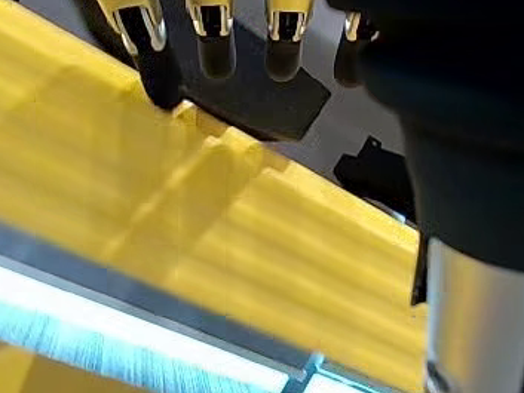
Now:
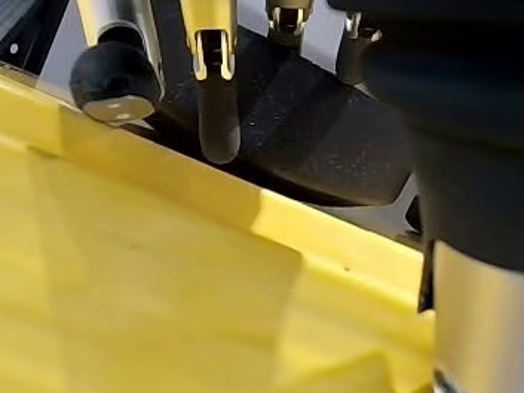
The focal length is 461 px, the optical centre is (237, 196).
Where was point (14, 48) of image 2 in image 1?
out of view
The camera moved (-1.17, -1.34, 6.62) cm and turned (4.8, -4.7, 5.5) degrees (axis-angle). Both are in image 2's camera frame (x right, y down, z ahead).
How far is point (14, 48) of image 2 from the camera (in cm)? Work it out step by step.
Same point in image 1: out of view, so can't triangulate
Depth: about 45.5 cm
